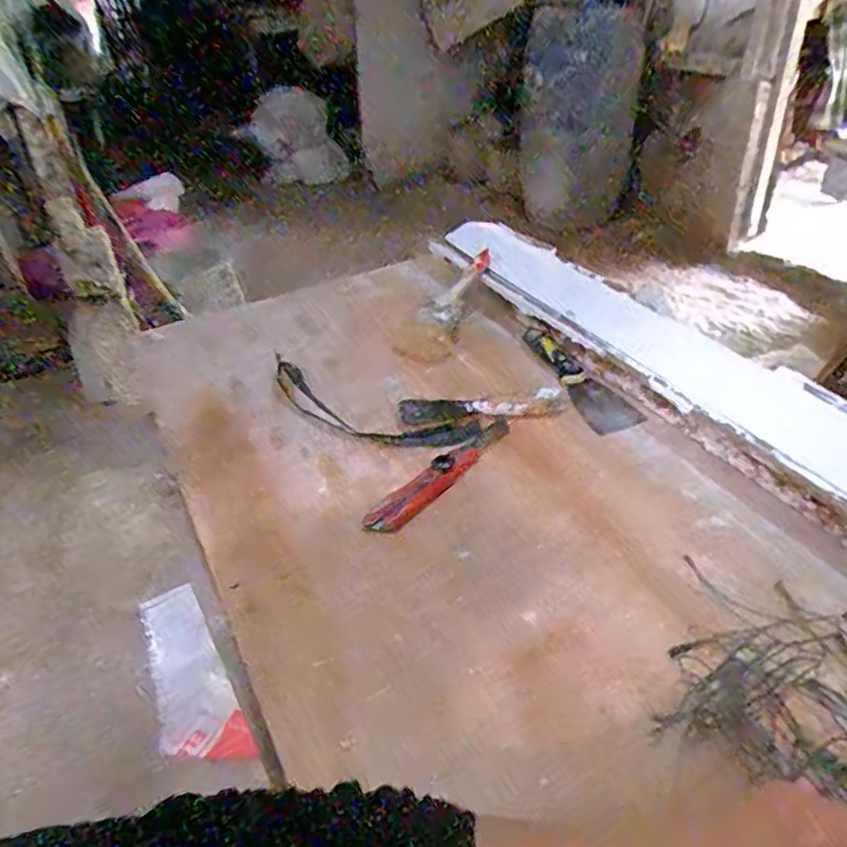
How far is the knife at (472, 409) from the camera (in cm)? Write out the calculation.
Edge pixels: (397, 414), (568, 401)
Real size parallel to the image plane ≈ 18.3 cm
Size in the image = √((568 - 397)² + (414 - 401)²) = 171 px
Focal length ≈ 670 px
Depth = focal length × real size / size in the image = 670 × 18.3 / 171 = 71.7 cm
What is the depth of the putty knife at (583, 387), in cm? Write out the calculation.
Edge pixels: (523, 333), (627, 429)
Real size parallel to the image plane ≈ 15.8 cm
Size in the image = √((627 - 523)² + (429 - 333)²) = 142 px
Depth = focal length × real size / size in the image = 670 × 15.8 / 142 = 74.5 cm
